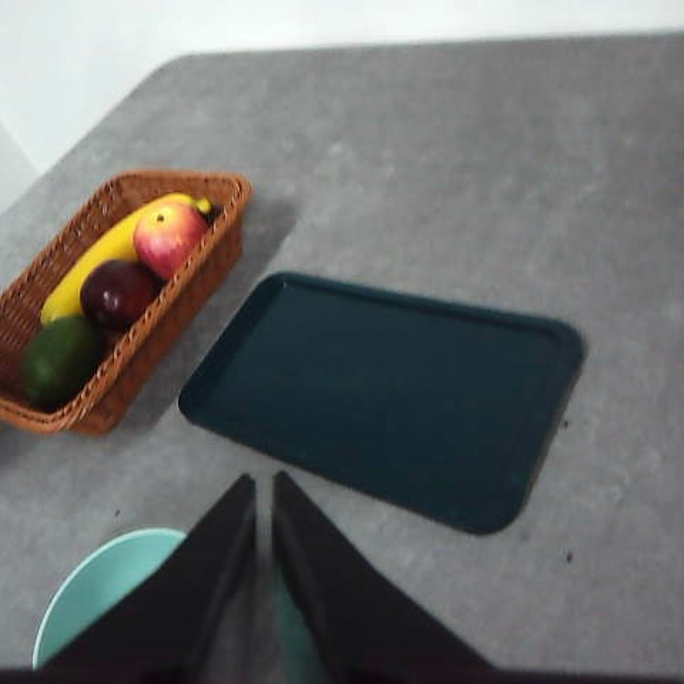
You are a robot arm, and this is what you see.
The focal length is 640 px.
Which way, left or right, should the red-orange apple be pushed, as seen from the camera, to bring it to the middle of the picture? Format: JSON
Answer:
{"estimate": "right"}
If each half of the frame held a separate inventory, which half's inventory, right or left, would contain the red-orange apple? Format: JSON
Answer:
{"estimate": "left"}
After a vertical flip (top swapped with bottom), which half of the image would the yellow banana be in, left or right? Format: JSON
Answer:
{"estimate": "left"}
